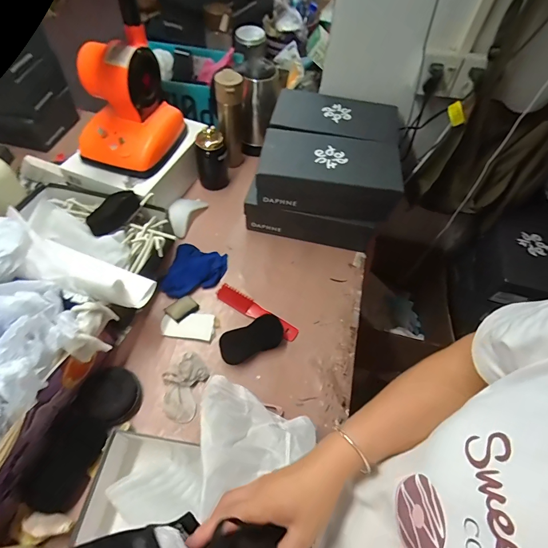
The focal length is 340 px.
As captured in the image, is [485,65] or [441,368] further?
[485,65]

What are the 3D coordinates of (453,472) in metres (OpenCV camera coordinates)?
(0.122, 0.134, 0.228)

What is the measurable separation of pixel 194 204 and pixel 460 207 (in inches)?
28.16

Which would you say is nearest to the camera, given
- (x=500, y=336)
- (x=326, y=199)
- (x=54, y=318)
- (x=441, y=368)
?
(x=500, y=336)

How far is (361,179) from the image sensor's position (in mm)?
680

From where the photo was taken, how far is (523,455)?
20.1 cm

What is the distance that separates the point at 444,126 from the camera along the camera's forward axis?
32.23 inches

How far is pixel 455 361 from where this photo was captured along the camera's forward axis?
36.3cm

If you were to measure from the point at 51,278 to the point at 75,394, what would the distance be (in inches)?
7.51

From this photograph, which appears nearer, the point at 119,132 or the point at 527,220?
the point at 119,132

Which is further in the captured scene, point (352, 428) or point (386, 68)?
point (386, 68)

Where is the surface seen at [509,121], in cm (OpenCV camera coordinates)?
(55.3, -35.7, 79.0)

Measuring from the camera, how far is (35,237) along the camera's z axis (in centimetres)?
54.3

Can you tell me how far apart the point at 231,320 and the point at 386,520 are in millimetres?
469

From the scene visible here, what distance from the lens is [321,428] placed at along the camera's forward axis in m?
0.591

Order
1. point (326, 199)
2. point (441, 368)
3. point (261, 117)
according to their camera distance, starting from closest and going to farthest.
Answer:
point (441, 368), point (326, 199), point (261, 117)

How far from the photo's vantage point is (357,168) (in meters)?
0.702

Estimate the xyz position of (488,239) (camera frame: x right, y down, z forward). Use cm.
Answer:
(64.7, -10.2, 101.4)

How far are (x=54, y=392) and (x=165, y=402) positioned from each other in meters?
0.172

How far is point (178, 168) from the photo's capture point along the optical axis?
32.50 inches

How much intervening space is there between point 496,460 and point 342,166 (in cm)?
60.0

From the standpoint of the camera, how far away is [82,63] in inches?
26.48

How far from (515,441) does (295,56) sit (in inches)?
43.07
